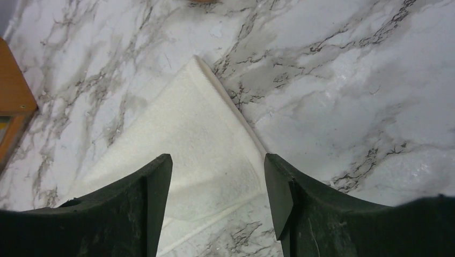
| sideways alignment to the plain white textured towel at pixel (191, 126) | 32 mm to the left. |
| forward gripper travel left to the plain white textured towel | 79 mm. |
